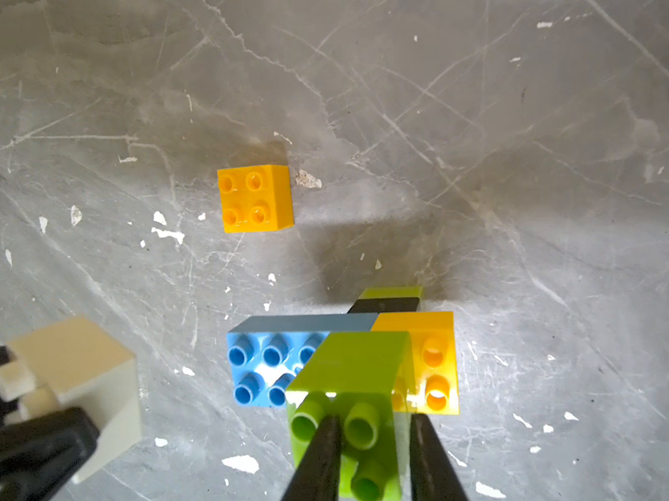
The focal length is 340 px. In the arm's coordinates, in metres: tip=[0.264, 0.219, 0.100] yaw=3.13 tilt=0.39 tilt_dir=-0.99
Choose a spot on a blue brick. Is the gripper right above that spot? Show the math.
Blue brick: pixel (271, 344)
Spot straight below the gripper: (373, 430)
Gap right in the image ≈ -0.052 m
Gap up in the image ≈ 0.002 m
Image right, in the arm's axes = (cos(yaw), sin(yaw)) = (cos(3.13), sin(3.13)) = (-1.000, 0.012)
Image up, in the arm's axes = (-sin(yaw), cos(yaw)) = (-0.012, -1.000)
Move = gap right · image right + gap up · image up = -0.052 · (-1.000, 0.012) + 0.002 · (-0.012, -1.000) = (0.052, -0.003) m
Target = tip + move = (0.264, 0.219) + (0.052, -0.003) = (0.316, 0.216) m
Distance to move = √(0.052² + (-0.003)²) = 0.052 m
Lined up (within 0.02 m)? 0.052 ≥ 0.02, so no
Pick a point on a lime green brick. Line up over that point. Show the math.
Lime green brick: pixel (356, 380)
Spot straight below the gripper: (373, 430)
Gap right in the image ≈ -0.005 m
Gap up in the image ≈ 0.014 m
Image right, in the arm's axes = (cos(yaw), sin(yaw)) = (cos(3.13), sin(3.13)) = (-1.000, 0.012)
Image up, in the arm's axes = (-sin(yaw), cos(yaw)) = (-0.012, -1.000)
Move = gap right · image right + gap up · image up = -0.005 · (-1.000, 0.012) + 0.014 · (-0.012, -1.000) = (0.005, -0.014) m
Target = tip + move = (0.264, 0.219) + (0.005, -0.014) = (0.269, 0.205) m
Distance to move = √(0.005² + (-0.014)²) = 0.015 m
Lined up before moving (within 0.02 m)? 0.015 < 0.02, so yes
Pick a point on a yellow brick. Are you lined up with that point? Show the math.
Yellow brick: pixel (254, 189)
Spot straight below the gripper: (373, 430)
Gap right in the image ≈ -0.079 m
Gap up in the image ≈ 0.061 m
Image right, in the arm's axes = (cos(yaw), sin(yaw)) = (cos(3.13), sin(3.13)) = (-1.000, 0.012)
Image up, in the arm's axes = (-sin(yaw), cos(yaw)) = (-0.012, -1.000)
Move = gap right · image right + gap up · image up = -0.079 · (-1.000, 0.012) + 0.061 · (-0.012, -1.000) = (0.078, -0.062) m
Target = tip + move = (0.264, 0.219) + (0.078, -0.062) = (0.342, 0.157) m
Distance to move = √(0.078² + (-0.062)²) = 0.100 m
Lined up (within 0.02 m)? 0.100 ≥ 0.02, so no
